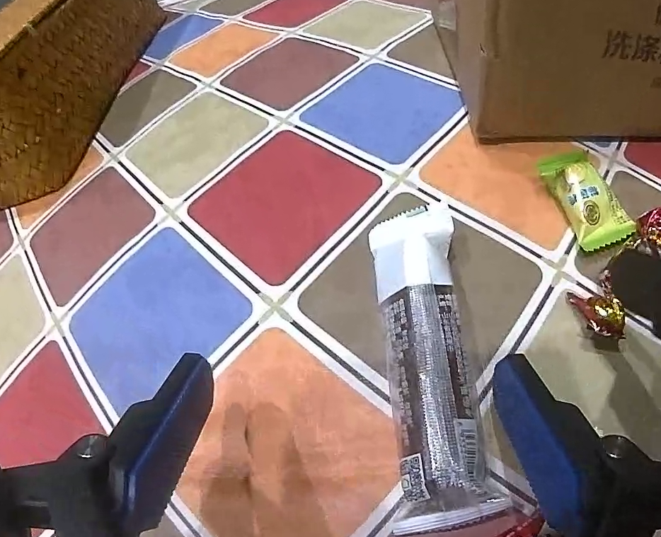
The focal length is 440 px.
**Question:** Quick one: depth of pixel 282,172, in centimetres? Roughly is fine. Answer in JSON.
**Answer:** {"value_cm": 19}

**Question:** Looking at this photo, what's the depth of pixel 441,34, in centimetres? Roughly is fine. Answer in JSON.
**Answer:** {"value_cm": 23}

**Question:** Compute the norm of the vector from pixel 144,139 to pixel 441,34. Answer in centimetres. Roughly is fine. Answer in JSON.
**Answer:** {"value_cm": 19}

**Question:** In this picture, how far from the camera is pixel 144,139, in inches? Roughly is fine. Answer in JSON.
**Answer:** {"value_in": 9}

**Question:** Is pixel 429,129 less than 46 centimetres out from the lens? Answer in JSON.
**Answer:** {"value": true}

